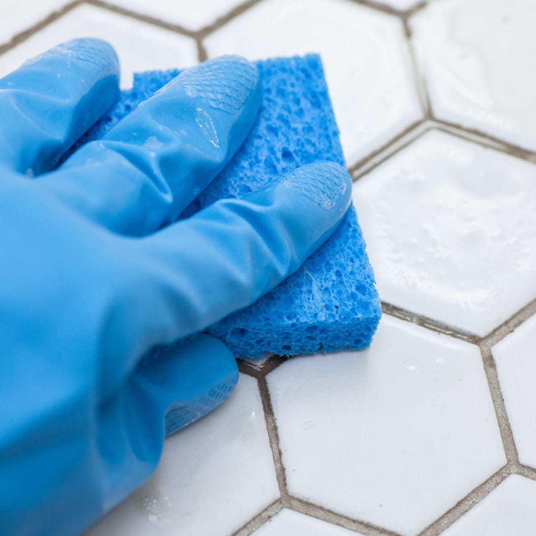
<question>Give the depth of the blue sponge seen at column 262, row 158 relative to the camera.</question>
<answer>22.1 cm</answer>
